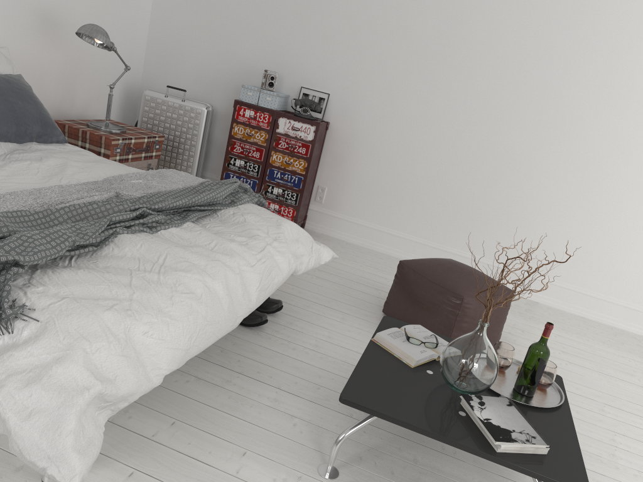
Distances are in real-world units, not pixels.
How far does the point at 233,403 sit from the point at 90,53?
333 cm

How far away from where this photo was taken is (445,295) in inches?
120

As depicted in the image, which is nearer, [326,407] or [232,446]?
[232,446]

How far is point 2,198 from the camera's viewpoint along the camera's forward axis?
2147 millimetres

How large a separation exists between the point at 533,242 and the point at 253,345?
265 centimetres

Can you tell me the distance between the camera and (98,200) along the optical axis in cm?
237

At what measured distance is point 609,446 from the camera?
8.48 ft

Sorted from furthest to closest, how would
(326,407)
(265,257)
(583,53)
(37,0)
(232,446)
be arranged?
(583,53) > (37,0) > (265,257) > (326,407) > (232,446)

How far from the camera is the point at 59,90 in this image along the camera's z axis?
416 cm

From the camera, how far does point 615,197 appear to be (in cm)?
413

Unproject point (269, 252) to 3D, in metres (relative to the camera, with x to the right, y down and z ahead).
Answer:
(-0.24, 0.05, 2.57)

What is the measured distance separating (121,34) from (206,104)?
0.89 metres

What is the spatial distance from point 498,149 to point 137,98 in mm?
3200

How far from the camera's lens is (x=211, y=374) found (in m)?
2.36

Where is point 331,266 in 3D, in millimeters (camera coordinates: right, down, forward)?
(76, 186, 4069)

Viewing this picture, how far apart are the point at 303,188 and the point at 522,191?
5.61 feet

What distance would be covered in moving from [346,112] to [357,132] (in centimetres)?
19

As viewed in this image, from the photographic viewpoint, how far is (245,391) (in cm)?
231

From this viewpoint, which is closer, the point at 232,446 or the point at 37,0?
the point at 232,446

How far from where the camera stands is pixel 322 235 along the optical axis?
4.78m

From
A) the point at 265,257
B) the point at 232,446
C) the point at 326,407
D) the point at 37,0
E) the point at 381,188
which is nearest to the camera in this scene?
the point at 232,446

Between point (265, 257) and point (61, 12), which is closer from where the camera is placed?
point (265, 257)

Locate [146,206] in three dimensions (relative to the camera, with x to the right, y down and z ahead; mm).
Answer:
(-741, -148, 2359)
